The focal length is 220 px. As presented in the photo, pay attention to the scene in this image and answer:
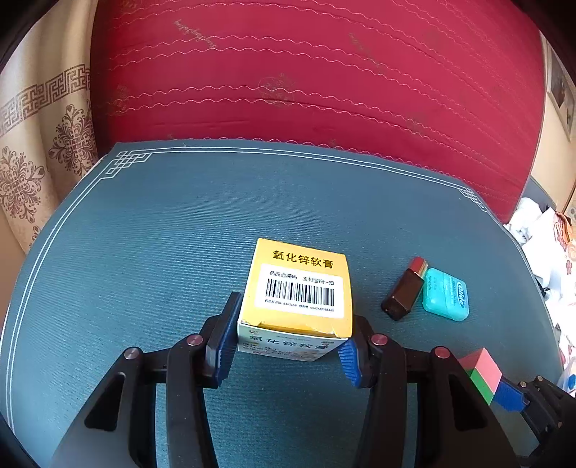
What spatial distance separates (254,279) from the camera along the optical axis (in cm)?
8.6

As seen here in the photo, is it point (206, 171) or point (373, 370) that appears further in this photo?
point (206, 171)

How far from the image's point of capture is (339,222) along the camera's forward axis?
8.30 inches

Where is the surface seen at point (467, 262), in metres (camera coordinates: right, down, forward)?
(0.224, 0.025, 0.200)

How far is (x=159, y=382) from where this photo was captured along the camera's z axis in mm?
63

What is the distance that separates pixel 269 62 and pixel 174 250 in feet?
1.128

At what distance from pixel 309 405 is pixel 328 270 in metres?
0.079

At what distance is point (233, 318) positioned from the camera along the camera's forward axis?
91mm

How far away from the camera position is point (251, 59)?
280 mm

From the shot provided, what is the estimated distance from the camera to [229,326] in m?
0.086

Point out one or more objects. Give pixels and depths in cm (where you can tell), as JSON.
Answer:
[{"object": "blue mat", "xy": [143, 252], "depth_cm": 15.3}, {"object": "patterned curtain", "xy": [36, 143]}, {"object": "yellow ointment box", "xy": [298, 288], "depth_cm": 8.7}]

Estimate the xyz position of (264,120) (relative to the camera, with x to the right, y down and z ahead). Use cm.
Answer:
(-3.4, -21.7, 35.4)

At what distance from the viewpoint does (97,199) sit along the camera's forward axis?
0.187 meters

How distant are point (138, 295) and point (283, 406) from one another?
11.8 centimetres

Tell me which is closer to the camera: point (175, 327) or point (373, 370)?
point (373, 370)

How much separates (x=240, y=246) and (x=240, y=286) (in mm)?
37

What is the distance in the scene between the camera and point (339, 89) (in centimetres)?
32.9

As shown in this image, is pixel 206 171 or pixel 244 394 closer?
pixel 244 394
